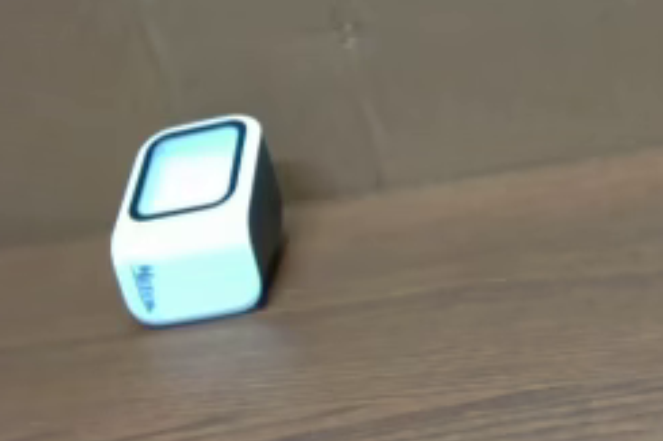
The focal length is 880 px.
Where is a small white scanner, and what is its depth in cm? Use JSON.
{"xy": [198, 212], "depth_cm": 53.1}
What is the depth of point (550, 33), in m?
0.590
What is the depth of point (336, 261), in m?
0.574
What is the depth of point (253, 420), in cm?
43.7
